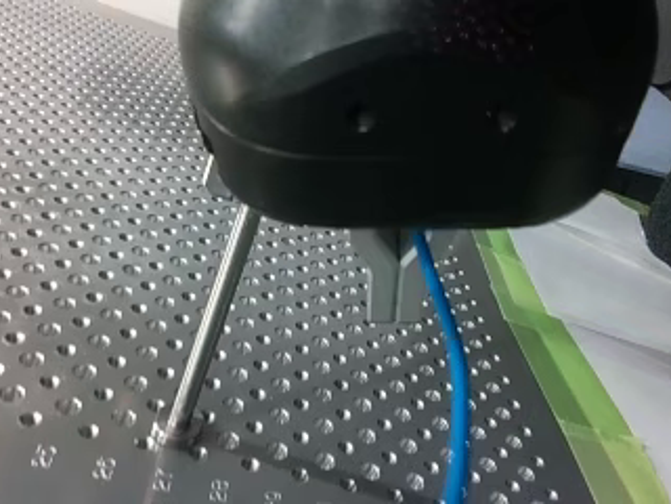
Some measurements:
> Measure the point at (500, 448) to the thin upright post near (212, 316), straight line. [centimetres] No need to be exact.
In the real scene, the point at (500, 448) and the thin upright post near (212, 316) are separated by 17 centimetres, point to point.
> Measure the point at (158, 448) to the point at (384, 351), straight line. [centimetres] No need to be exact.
In the real scene, the point at (158, 448) and the point at (384, 351) are separated by 14 centimetres, point to point.
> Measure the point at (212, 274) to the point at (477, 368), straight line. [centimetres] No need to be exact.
In the real scene, the point at (212, 274) and the point at (477, 368) are separated by 16 centimetres, point to point.
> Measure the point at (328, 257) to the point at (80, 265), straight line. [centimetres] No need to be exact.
In the real scene, the point at (328, 257) and the point at (80, 265) are separated by 15 centimetres, point to point.
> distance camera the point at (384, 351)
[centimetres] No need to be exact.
The point at (384, 351) has a depth from the camera of 34 centimetres.
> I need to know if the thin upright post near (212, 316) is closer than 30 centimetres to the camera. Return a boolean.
True
